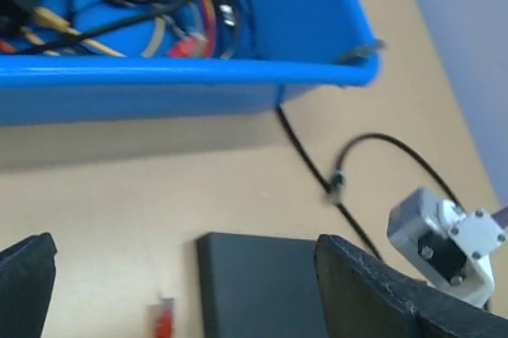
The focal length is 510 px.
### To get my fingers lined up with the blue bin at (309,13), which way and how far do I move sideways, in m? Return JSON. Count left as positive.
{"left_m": -0.110}

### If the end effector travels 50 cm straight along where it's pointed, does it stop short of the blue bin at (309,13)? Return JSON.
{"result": false}

